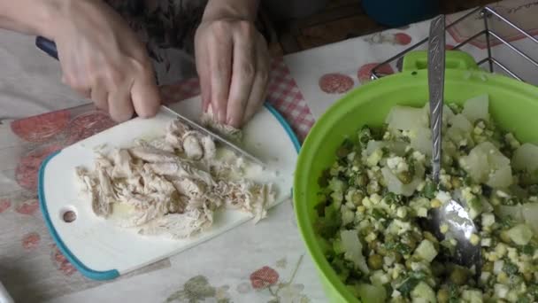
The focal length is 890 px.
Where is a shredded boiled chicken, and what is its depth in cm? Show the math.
Location: (172, 184)
Endpoints: (78, 179), (272, 190)
Apparent size = sqrt((272 - 78)^2 + (190 - 179)^2) = 194 px
Real size ≈ 16.0 cm
Depth = focal length * real size / apparent size = 890 * 16.0 / 194 = 73.4 cm
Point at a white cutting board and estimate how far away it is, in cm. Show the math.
Location: (126, 243)
Endpoints: (49, 229), (297, 140)
Apparent size = sqrt((297 - 49)^2 + (229 - 140)^2) = 263 px
Real size ≈ 21.8 cm
Depth = focal length * real size / apparent size = 890 * 21.8 / 263 = 73.8 cm
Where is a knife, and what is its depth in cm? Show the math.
Location: (237, 150)
Endpoints: (35, 40), (264, 164)
Apparent size = sqrt((264 - 35)^2 + (164 - 40)^2) = 260 px
Real size ≈ 22.5 cm
Depth = focal length * real size / apparent size = 890 * 22.5 / 260 = 77.0 cm
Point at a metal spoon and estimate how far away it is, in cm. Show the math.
Location: (452, 206)
Endpoints: (433, 20), (461, 265)
Apparent size = sqrt((461 - 433)^2 + (265 - 20)^2) = 247 px
Real size ≈ 18.2 cm
Depth = focal length * real size / apparent size = 890 * 18.2 / 247 = 65.6 cm
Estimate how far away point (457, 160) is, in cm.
68.2
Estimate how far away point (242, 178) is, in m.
0.743
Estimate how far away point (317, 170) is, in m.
0.690
